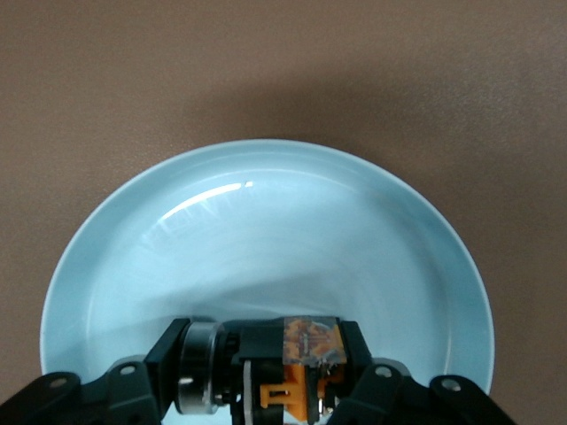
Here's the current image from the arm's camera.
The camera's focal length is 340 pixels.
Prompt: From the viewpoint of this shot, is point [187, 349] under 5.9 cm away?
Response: no

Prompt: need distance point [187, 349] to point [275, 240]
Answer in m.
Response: ~0.054 m

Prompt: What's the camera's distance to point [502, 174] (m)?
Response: ~0.144 m

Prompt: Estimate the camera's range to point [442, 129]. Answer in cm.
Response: ~14.1 cm

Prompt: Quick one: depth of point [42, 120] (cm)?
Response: ~14.1 cm

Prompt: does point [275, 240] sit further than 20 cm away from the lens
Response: no

